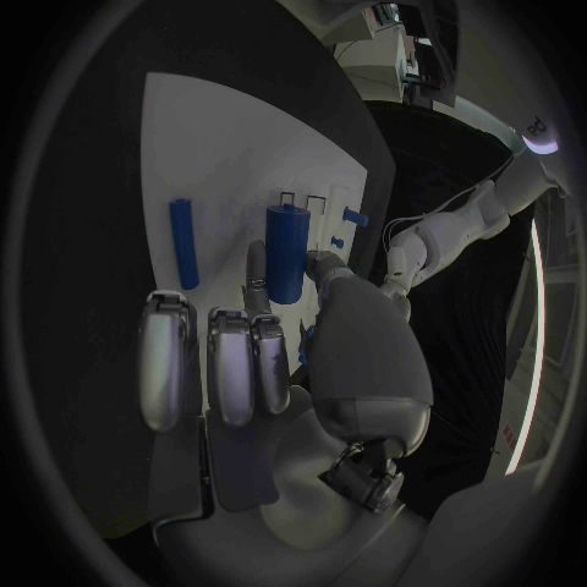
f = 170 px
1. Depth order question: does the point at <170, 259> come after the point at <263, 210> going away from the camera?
Nope
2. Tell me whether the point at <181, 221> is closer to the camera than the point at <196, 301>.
Yep
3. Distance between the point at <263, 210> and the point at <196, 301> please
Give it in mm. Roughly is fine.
93
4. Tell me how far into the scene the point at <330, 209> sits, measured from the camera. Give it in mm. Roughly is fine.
235
